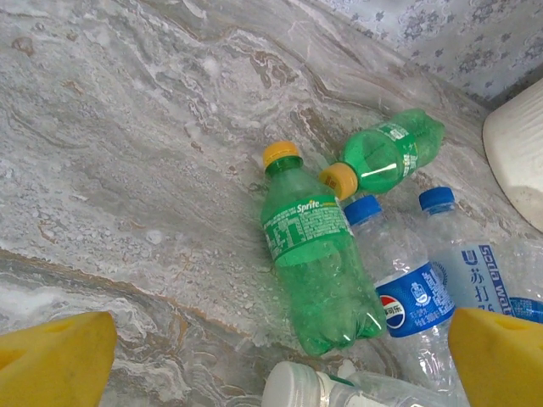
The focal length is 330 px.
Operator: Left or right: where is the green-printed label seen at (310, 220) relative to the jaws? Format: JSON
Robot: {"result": "right"}
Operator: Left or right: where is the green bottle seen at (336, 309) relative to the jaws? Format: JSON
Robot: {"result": "right"}
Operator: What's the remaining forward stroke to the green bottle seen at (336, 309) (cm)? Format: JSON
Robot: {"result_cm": 9.0}
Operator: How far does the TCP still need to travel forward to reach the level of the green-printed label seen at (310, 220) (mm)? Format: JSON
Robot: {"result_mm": 129}
